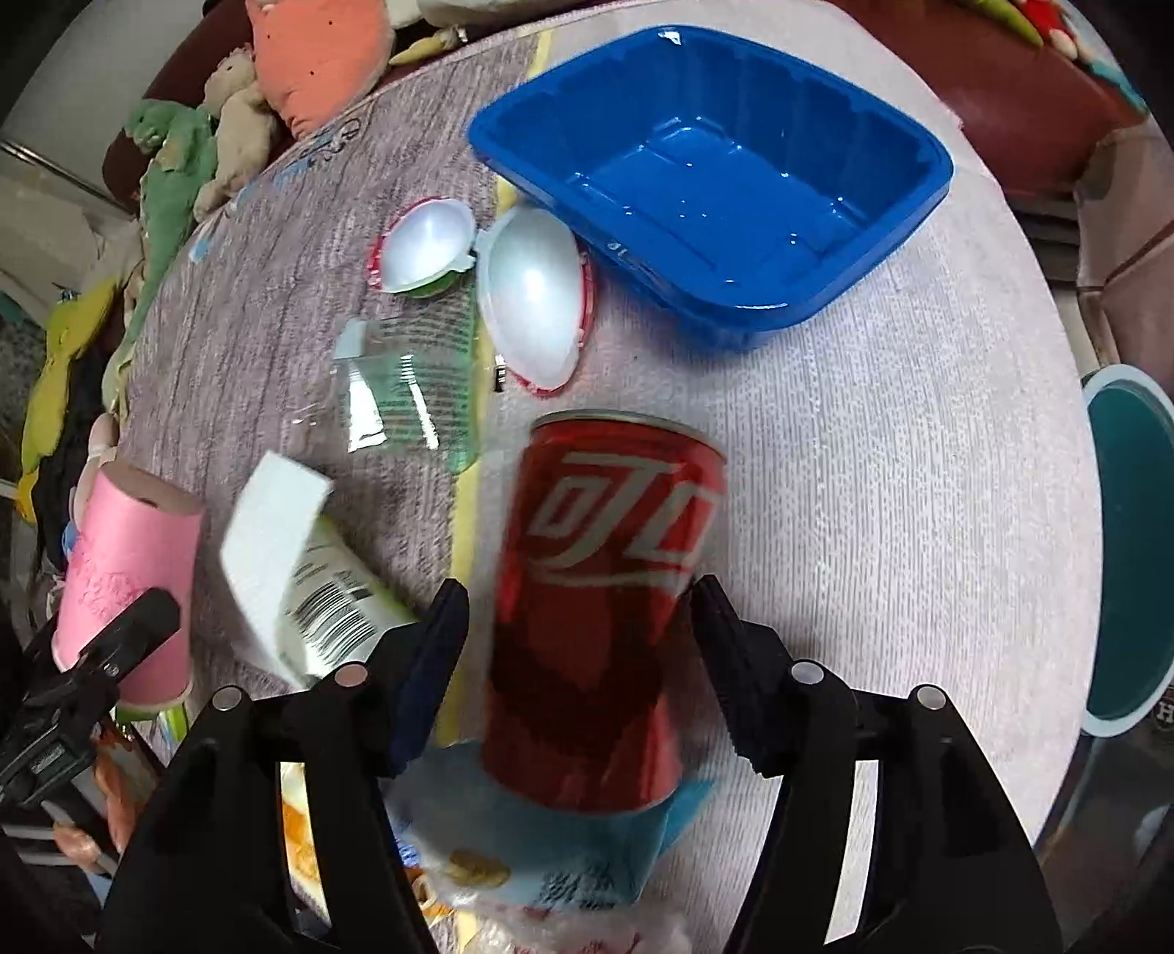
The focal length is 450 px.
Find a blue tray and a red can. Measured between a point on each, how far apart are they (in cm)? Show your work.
Blue tray: pixel (743, 180), depth ≈ 15.3 cm
Red can: pixel (617, 498), depth ≈ 9.0 cm
Offset across the image ≈ 14.3 cm
Depth offset = 15.3 - 9.0 = 6.3 cm
Straight-line distance = √(offset across the image² + depth offset²) = √(14.3² + 6.3²) = 15.6 cm
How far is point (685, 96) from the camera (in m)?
0.149
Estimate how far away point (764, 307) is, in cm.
8.4
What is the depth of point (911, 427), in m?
0.118
